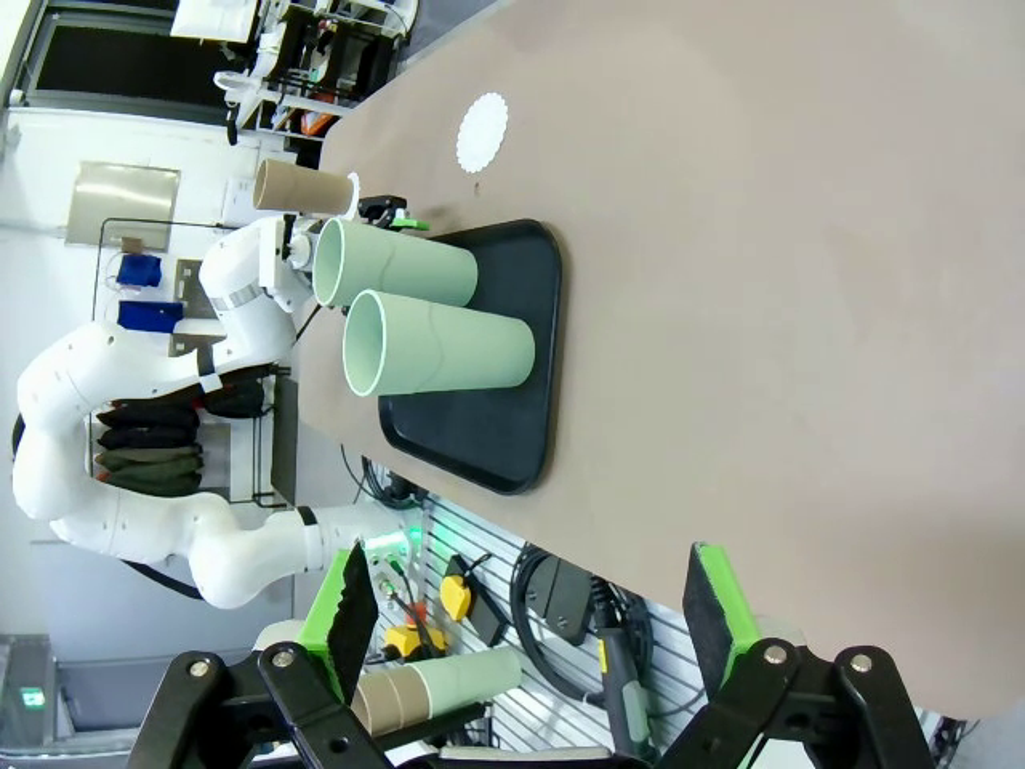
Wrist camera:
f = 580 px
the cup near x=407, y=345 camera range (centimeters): 44.2
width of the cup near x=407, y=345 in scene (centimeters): 7.1
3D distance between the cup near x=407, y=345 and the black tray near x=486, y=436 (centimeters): 18.4
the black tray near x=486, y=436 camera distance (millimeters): 598
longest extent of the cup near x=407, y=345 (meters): 0.173
